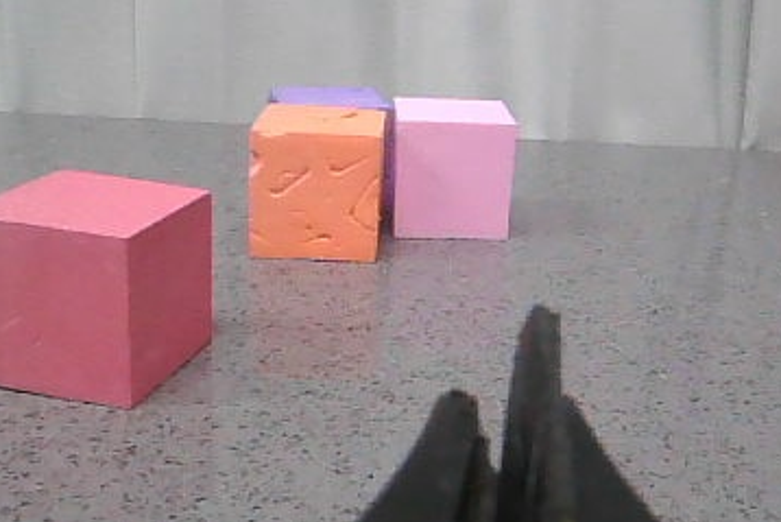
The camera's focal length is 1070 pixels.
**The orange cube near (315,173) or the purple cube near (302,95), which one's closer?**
The orange cube.

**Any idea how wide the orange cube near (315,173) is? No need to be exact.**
6 centimetres.

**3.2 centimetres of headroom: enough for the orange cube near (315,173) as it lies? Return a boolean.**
False

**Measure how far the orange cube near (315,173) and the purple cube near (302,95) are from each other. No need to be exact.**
10 centimetres.

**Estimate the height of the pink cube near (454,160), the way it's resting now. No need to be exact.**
6 centimetres.

